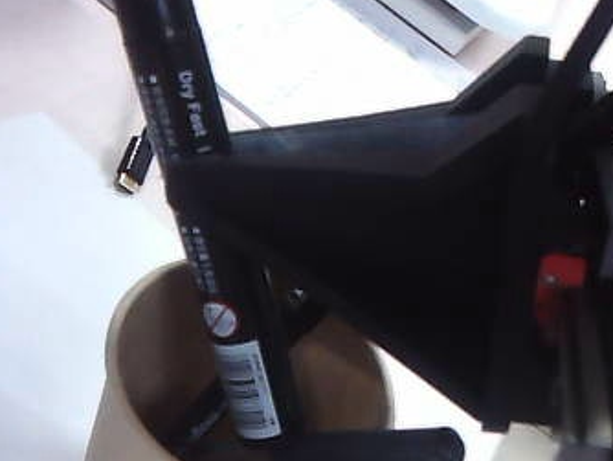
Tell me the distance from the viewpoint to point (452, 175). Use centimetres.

14.8 centimetres

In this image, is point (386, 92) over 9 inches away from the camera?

yes

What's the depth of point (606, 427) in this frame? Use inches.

3.8 inches

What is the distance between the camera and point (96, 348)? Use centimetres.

30.9 centimetres

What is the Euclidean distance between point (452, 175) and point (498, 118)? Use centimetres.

1.4 centimetres

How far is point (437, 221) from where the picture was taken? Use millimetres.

153 millimetres

